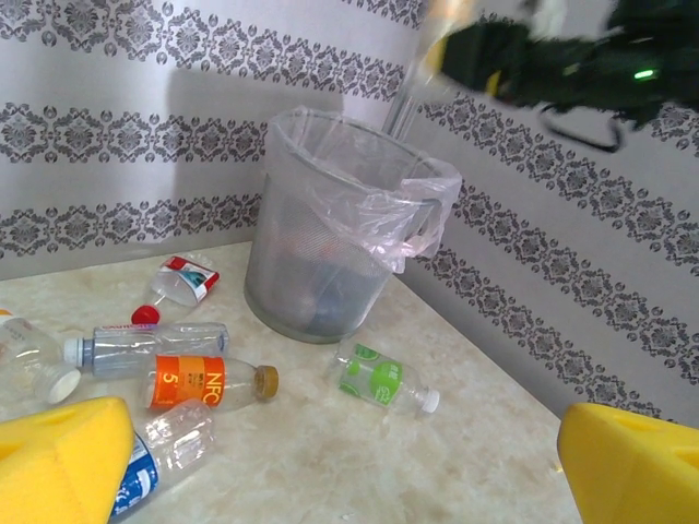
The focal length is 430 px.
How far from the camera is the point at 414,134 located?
2.884ft

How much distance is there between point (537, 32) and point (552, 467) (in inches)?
23.02

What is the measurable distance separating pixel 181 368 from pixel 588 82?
483 millimetres

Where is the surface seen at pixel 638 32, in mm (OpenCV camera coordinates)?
(238, -187, 341)

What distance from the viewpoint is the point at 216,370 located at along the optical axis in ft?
1.61

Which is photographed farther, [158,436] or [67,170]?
[67,170]

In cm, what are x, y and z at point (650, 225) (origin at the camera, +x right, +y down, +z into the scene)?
(45.6, -5.9, 62.9)

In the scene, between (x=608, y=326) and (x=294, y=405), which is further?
(x=608, y=326)

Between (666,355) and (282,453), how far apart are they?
0.59 m

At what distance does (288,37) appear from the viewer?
24.60 inches

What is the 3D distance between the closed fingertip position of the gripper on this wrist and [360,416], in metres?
0.52

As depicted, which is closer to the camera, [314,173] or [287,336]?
[314,173]

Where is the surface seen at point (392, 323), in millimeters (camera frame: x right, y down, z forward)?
(91, 105, 782)

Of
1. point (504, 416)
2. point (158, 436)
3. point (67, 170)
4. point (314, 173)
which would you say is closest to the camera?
point (158, 436)

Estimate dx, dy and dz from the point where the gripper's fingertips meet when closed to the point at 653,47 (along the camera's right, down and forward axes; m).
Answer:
(0.243, -0.205, 0.239)

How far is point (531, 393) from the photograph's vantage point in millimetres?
794

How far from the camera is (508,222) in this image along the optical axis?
77.8cm

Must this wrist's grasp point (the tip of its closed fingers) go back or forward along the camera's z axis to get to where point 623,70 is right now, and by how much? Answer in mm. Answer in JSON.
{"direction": "forward", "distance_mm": 249}

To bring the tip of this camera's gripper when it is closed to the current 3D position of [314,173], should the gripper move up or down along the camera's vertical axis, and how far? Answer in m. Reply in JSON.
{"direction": "up", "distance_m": 0.141}

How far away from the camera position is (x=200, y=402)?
0.46 m

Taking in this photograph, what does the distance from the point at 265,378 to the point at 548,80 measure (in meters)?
0.44

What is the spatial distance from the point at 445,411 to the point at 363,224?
33.1cm

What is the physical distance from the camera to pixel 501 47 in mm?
377

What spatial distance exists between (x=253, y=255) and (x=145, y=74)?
0.28 metres

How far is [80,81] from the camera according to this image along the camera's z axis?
48.4cm

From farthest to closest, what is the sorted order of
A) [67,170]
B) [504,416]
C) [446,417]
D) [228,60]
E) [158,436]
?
[504,416], [446,417], [228,60], [67,170], [158,436]

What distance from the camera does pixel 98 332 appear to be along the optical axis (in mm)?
486
